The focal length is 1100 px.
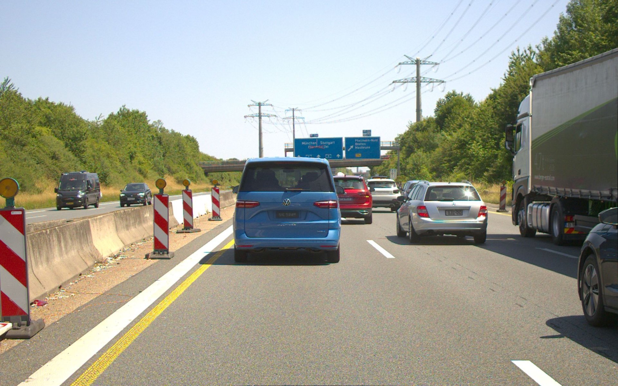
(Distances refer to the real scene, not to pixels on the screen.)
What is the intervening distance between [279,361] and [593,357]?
268 cm

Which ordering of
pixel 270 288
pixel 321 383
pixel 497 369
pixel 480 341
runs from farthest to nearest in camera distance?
1. pixel 270 288
2. pixel 480 341
3. pixel 497 369
4. pixel 321 383

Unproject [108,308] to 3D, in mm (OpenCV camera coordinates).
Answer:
(-2297, 1371, 12774)

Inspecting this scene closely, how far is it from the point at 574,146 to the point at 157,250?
9.20m

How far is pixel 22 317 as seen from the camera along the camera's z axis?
10.5 m

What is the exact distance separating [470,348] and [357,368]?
147 cm

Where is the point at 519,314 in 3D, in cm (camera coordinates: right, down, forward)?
(237, 139, 1231)

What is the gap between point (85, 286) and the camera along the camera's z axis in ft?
50.4

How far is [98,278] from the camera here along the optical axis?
16.6 metres

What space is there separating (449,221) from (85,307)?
516 inches

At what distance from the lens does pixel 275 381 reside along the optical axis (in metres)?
8.23

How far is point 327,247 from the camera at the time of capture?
18403 mm

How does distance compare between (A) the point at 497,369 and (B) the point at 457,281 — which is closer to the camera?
(A) the point at 497,369

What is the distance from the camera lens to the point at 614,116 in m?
21.2

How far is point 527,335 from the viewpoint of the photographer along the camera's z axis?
35.1 feet

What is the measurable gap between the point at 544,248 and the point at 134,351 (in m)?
15.6

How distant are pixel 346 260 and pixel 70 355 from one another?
1036cm

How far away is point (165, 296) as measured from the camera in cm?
1414

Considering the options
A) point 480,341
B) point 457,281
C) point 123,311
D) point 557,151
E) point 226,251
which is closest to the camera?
point 480,341

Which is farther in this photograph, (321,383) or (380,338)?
(380,338)

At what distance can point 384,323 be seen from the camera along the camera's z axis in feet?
37.4

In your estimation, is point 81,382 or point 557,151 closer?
point 81,382

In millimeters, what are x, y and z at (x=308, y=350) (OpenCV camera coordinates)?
(18, 1411, 9730)
